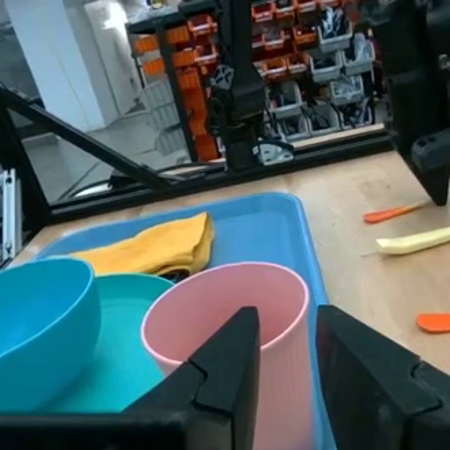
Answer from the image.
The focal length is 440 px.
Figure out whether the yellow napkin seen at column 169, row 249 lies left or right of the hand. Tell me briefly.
It's left for the yellow napkin.
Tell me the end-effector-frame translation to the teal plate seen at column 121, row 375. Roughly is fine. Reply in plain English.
Looks like 103 mm to the left, 155 mm down and 183 mm forward.
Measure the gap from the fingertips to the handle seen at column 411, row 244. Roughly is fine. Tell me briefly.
About 333 mm from the handle seen at column 411, row 244.
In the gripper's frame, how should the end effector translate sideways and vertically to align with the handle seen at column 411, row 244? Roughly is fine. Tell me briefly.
It's 146 mm to the right and 85 mm down.
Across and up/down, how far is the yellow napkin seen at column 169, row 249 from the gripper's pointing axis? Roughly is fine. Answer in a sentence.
Move the gripper 90 mm to the left and 113 mm down.
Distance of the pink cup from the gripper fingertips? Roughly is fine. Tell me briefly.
I'd put it at 131 mm.
